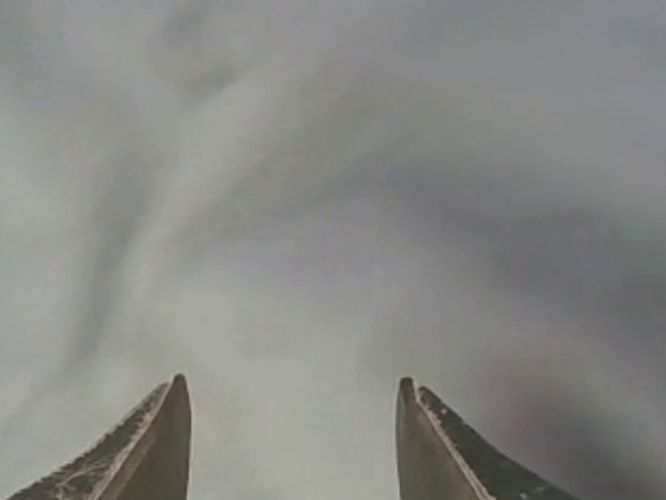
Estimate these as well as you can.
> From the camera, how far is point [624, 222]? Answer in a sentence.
In this image, the depth of point [624, 222] is roughly 23.4 cm.
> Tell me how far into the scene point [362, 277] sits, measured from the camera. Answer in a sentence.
Along the camera's viewing axis, point [362, 277] is 24.9 cm out.
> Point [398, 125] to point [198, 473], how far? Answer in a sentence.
The estimated distance from point [198, 473] to point [398, 125] is 12.4 cm.
